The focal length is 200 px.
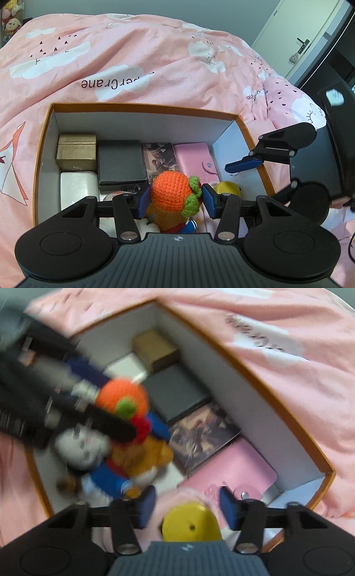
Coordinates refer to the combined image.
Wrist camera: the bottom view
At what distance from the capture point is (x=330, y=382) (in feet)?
0.796

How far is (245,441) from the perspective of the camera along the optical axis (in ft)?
0.809

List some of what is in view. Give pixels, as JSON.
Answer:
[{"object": "yellow tape measure", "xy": [191, 526]}]

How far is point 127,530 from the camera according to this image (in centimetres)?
6.6

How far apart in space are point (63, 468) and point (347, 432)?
0.379 m

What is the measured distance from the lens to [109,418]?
12.0 centimetres

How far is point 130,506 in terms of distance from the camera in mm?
92

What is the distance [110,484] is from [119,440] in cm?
8.2

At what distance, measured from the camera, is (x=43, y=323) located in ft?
0.425

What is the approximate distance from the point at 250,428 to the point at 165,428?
98mm

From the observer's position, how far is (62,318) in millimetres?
300

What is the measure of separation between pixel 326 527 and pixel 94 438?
0.214m

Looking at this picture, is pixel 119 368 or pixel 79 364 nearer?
pixel 79 364

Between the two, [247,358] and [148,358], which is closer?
[148,358]

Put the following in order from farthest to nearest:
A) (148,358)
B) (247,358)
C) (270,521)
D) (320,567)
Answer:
(247,358)
(148,358)
(270,521)
(320,567)

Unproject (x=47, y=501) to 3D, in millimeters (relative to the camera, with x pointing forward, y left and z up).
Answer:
(130, 105, -53)

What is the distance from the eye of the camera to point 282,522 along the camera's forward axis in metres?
0.077

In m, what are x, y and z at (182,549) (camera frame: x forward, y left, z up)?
(0.054, -0.001, -0.035)
